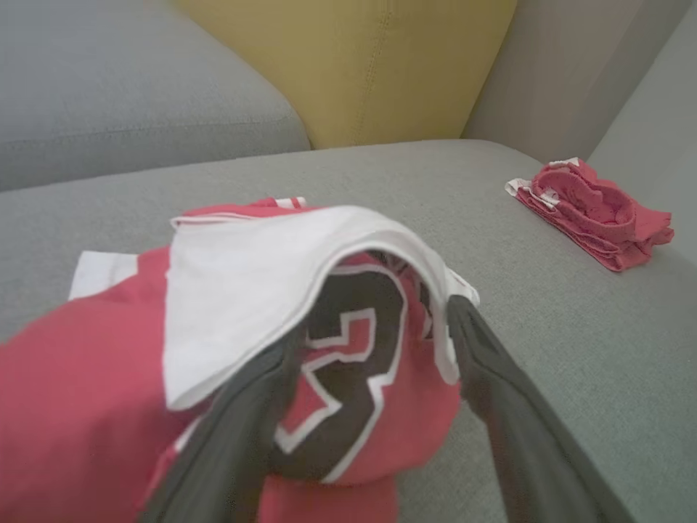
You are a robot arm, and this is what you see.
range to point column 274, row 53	24.8 inches
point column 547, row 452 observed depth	2.2 inches
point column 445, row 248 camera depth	11.1 inches
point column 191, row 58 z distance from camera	21.9 inches
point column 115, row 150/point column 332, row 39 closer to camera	Point column 115, row 150
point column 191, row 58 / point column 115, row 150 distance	9.3 inches
